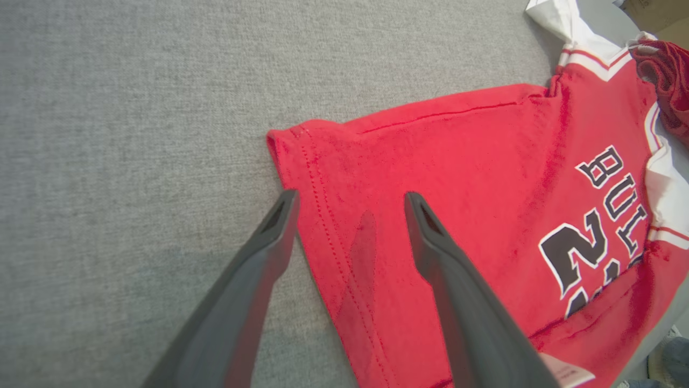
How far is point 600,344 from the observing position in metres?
0.162

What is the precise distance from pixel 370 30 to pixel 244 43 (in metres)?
0.076

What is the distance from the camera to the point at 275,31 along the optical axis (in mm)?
134

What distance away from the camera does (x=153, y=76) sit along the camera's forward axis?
0.109m

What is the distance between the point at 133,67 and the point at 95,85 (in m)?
0.016

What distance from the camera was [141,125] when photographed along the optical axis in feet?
0.338

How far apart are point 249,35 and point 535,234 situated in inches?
7.90

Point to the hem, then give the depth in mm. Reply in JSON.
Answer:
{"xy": [317, 227], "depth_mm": 119}

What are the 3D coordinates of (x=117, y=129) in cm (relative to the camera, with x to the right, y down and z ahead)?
(-8.9, -2.2, 10.0)

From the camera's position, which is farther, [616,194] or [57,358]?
[616,194]

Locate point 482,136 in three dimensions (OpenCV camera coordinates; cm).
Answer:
(9.0, -3.2, 16.9)

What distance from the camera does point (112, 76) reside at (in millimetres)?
103

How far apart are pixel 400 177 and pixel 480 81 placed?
10.4cm

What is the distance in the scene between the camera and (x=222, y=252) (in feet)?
0.341

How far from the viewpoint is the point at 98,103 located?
0.099m

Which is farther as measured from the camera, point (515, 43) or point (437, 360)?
point (515, 43)

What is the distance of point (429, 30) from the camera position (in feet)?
0.581
